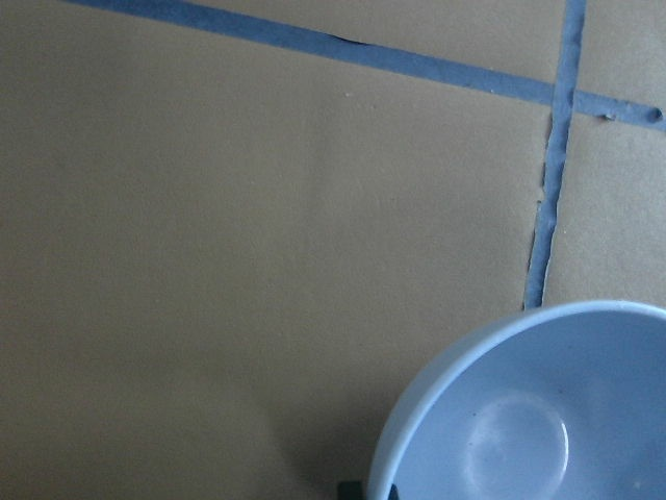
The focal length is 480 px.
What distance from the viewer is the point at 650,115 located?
220mm

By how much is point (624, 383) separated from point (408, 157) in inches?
4.72

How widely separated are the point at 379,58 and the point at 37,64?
132mm

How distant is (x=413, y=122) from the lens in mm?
203

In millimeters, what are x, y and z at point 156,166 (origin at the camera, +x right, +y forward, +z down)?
(-68, 187, -34)

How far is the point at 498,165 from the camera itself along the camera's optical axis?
8.21 inches

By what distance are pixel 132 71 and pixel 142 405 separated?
129 mm

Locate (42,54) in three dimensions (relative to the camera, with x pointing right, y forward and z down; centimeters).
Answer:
(-11.0, 18.2, -7.5)

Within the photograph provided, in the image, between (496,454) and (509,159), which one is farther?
(509,159)

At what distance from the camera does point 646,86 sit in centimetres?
22.0

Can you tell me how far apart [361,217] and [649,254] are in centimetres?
13.4

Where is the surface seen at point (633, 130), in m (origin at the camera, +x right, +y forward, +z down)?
(0.136, 0.218, -0.055)

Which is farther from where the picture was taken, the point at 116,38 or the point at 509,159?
the point at 509,159

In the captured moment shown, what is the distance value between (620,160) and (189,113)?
188 millimetres

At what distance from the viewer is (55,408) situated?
181 millimetres

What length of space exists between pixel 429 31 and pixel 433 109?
0.109 ft

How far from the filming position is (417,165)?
0.20 metres

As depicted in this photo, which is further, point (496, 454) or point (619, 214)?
point (619, 214)

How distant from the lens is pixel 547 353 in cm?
18.2

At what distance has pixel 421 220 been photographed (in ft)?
0.67

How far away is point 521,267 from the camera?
0.21m
